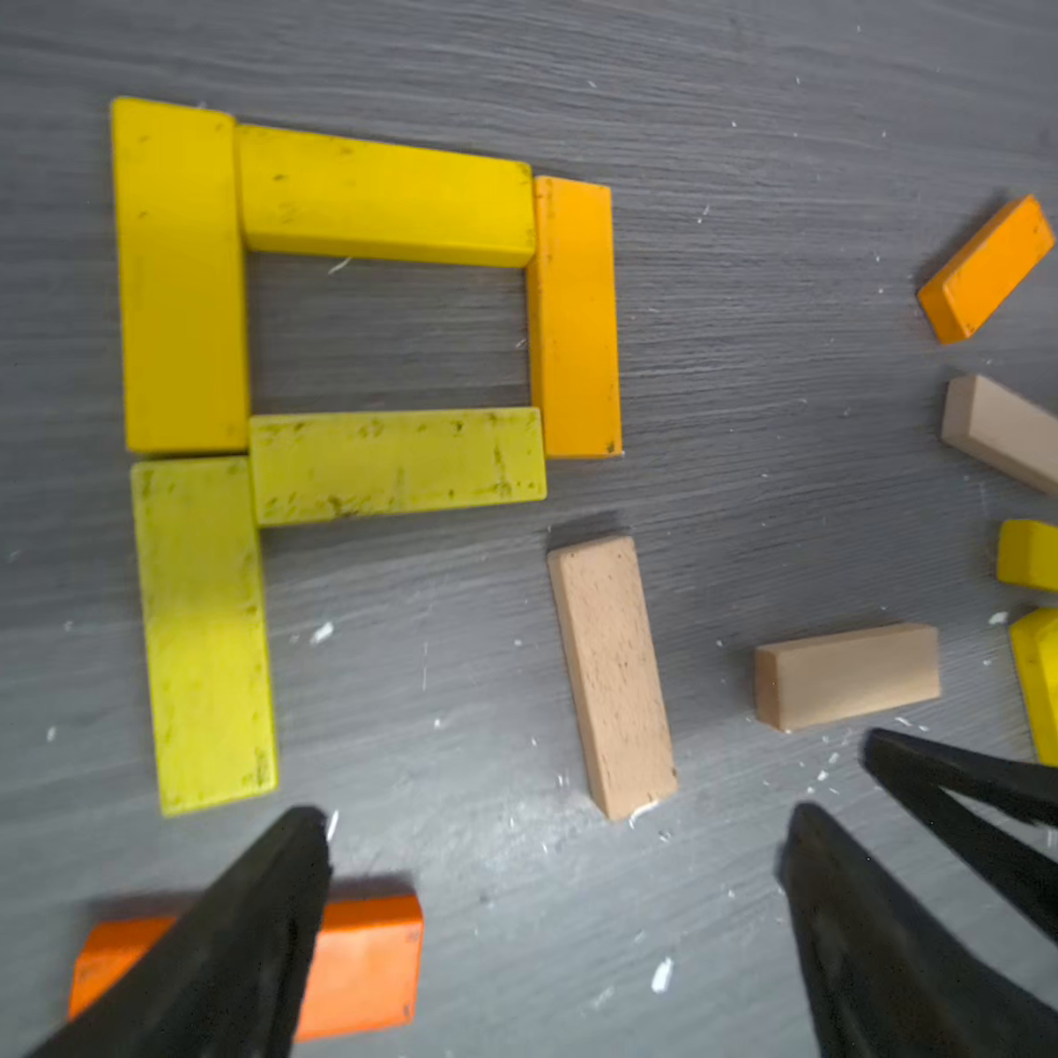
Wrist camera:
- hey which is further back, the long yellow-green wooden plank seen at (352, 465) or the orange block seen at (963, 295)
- The orange block
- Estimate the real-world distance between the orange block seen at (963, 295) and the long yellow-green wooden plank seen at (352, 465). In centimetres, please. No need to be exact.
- 29 cm
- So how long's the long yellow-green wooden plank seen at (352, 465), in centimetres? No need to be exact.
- 9 cm
